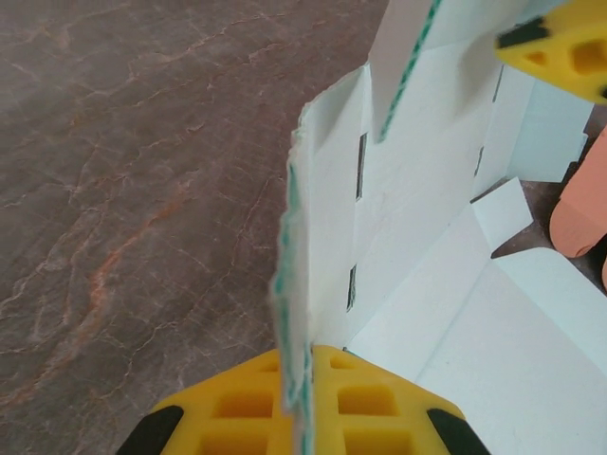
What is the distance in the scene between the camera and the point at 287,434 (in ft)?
0.18

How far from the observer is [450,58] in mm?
132

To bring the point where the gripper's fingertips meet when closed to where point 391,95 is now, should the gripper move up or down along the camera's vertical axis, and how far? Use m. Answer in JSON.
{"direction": "up", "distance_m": 0.068}

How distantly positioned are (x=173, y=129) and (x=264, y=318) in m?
0.14

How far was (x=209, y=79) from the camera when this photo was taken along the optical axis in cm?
28.4

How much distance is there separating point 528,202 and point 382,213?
223 mm

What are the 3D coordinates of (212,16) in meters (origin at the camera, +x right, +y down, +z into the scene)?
(-0.075, -0.186, 0.324)

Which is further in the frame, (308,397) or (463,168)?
(463,168)

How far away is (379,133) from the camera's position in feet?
0.35

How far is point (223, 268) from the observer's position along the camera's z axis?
211 mm

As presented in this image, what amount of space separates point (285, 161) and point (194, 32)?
0.15 metres

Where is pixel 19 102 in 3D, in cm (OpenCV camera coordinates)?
(-17.9, -8.0, 23.7)

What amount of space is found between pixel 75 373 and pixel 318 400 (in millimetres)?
154

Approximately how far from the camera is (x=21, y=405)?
0.16 meters

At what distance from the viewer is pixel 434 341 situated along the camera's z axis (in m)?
0.21

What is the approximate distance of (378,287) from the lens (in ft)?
0.50

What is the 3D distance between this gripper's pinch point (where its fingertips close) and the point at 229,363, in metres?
0.10

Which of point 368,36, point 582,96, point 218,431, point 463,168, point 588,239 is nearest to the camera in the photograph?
point 218,431

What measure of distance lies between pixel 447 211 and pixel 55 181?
8.75 inches

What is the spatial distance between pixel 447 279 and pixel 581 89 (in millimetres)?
117

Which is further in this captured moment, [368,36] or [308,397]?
[368,36]

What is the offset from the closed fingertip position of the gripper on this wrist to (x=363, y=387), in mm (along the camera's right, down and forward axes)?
(11, -5, -23)

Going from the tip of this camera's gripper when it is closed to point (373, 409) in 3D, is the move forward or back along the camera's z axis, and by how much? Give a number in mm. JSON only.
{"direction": "back", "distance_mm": 22}

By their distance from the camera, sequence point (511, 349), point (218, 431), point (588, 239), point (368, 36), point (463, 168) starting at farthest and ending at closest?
point (368, 36) → point (588, 239) → point (511, 349) → point (463, 168) → point (218, 431)

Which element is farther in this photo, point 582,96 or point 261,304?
point 261,304

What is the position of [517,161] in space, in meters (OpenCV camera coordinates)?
(0.152, -0.046, 0.257)

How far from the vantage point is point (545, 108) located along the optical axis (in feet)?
0.75
